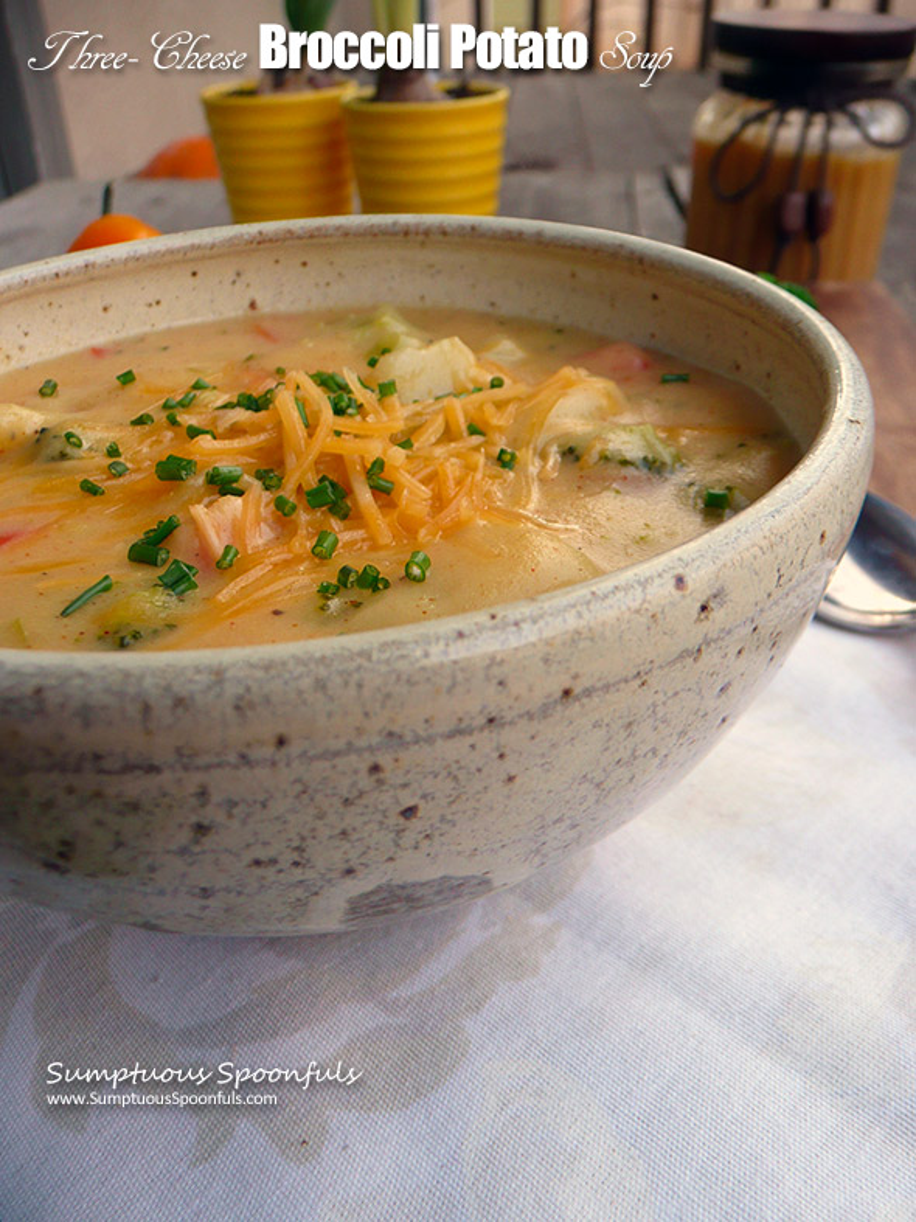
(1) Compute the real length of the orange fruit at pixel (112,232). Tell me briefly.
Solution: Probably 1.7 in.
